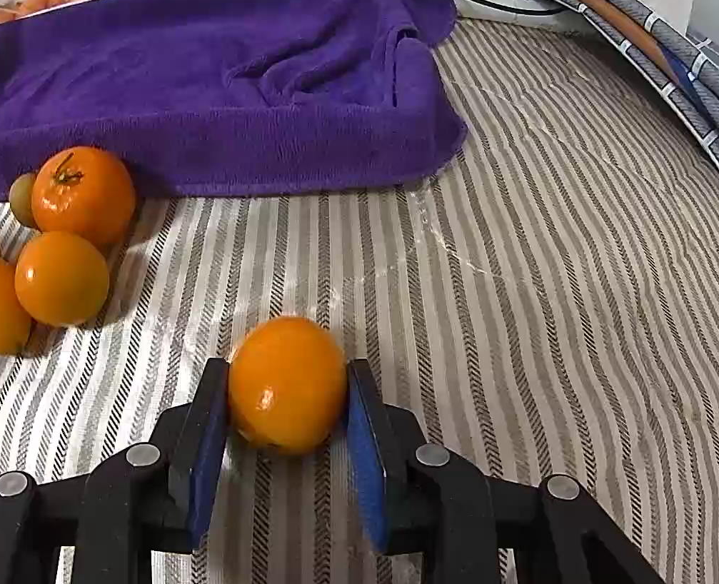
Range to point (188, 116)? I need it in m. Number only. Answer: 0.144
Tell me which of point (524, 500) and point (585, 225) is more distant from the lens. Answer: point (585, 225)
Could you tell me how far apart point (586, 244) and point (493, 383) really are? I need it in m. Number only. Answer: 0.079
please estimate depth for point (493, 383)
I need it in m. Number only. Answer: 0.133
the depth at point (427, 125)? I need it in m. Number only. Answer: 0.160
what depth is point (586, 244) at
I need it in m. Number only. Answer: 0.168
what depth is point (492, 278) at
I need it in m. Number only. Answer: 0.156
